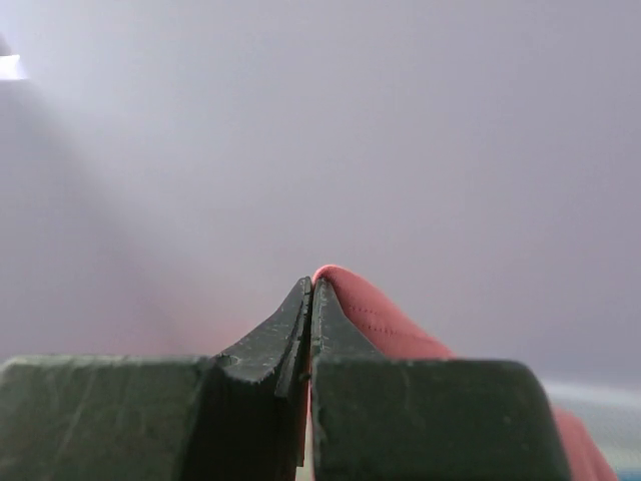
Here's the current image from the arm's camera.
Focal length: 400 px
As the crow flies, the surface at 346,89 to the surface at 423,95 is 11.3 cm.
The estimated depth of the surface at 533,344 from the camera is 64.4 cm.
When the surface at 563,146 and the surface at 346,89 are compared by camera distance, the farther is the surface at 346,89.
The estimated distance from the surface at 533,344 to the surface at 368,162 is 40.3 cm.
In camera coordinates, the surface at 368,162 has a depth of 61.6 cm.
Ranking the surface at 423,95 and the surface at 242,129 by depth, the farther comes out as the surface at 242,129.
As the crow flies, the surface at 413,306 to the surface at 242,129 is 43.2 cm.
